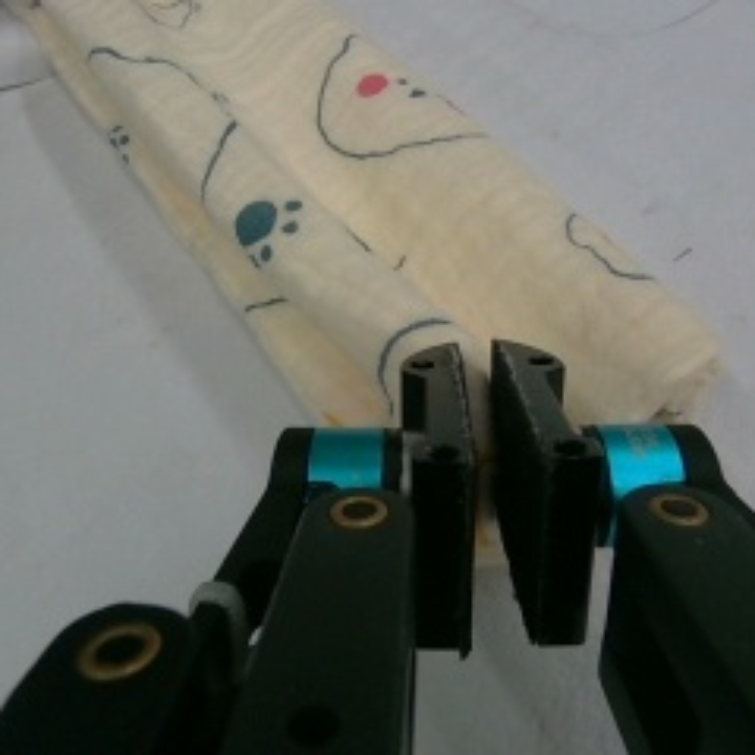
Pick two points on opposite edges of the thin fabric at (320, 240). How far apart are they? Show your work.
Physical size: about 7.3 cm
Edges: (248, 324), (444, 98)
Size in the image = sqrt((444 - 248)^2 + (324 - 98)^2) = 299 px
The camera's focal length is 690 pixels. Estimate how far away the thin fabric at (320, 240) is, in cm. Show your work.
Depth = focal length * physical size / size in the image = 690 * 7.3 / 299 = 16.8 cm
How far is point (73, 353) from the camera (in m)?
0.169
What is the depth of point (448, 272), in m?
0.146
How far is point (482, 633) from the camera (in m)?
0.113
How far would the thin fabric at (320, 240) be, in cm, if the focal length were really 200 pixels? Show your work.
Depth = focal length * physical size / size in the image = 200 * 7.3 / 299 = 4.9 cm
